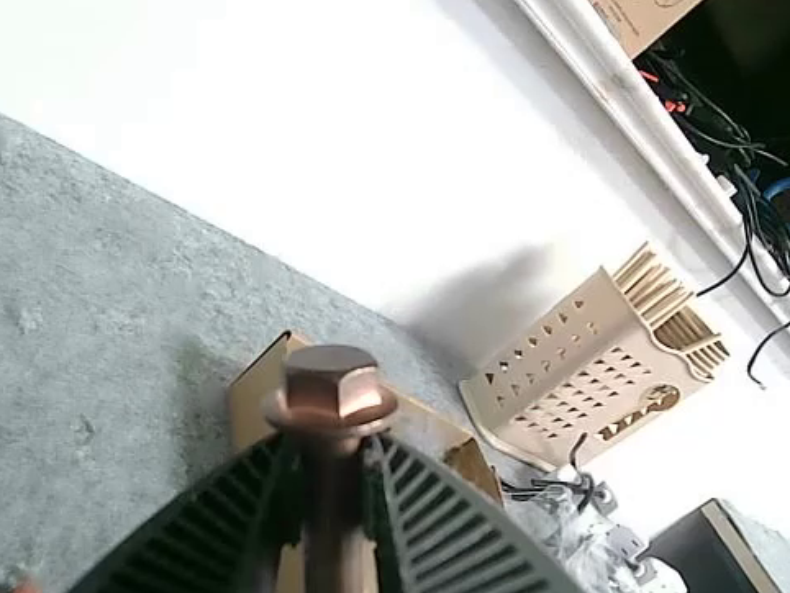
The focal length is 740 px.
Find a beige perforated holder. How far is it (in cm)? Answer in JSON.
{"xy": [622, 351], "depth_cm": 56.2}
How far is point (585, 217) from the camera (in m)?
0.631
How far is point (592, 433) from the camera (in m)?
0.634
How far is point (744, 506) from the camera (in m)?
1.221
